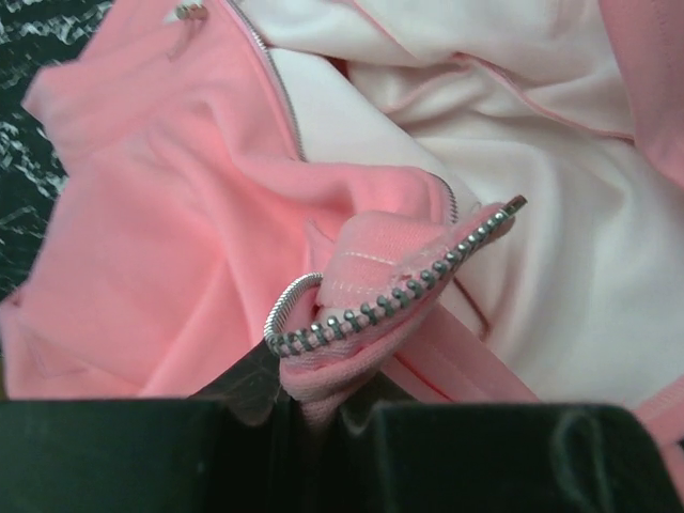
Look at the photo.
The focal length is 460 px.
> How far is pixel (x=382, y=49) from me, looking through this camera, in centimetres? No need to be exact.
I'd estimate 28cm.
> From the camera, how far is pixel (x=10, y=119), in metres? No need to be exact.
Somewhere near 0.46m.
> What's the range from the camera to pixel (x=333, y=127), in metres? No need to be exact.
Around 0.29m.
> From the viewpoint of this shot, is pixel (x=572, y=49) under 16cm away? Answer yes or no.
No.
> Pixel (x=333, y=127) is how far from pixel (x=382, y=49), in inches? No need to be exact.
I'd say 2in.
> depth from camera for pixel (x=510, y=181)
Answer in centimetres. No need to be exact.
Approximately 27cm.
